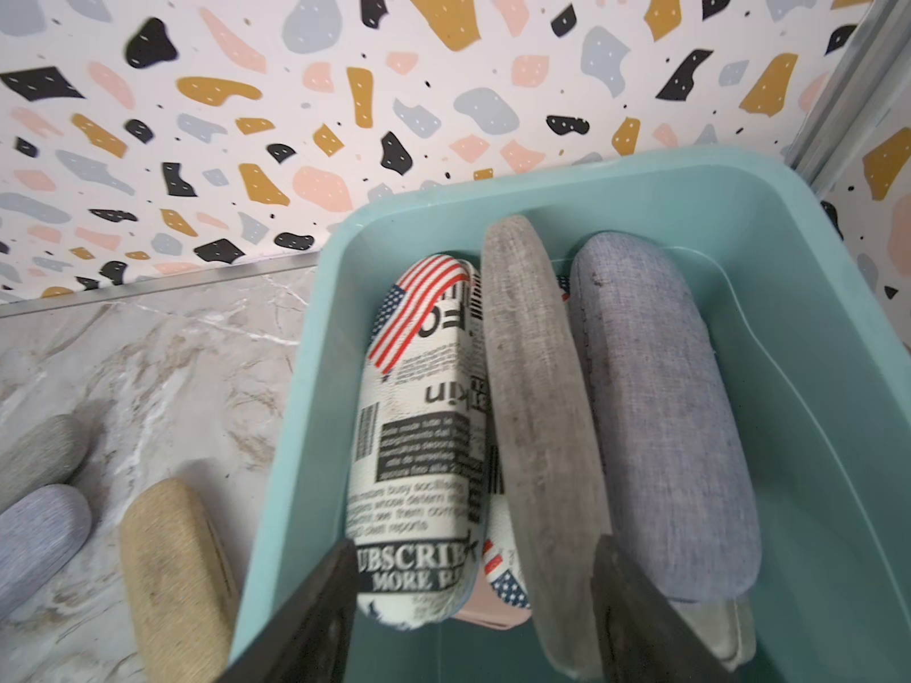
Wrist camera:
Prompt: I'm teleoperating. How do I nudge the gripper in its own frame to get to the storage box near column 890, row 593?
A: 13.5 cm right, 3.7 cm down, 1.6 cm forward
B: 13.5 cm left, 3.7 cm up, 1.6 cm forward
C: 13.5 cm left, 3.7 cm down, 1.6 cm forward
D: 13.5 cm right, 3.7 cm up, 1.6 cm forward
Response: A

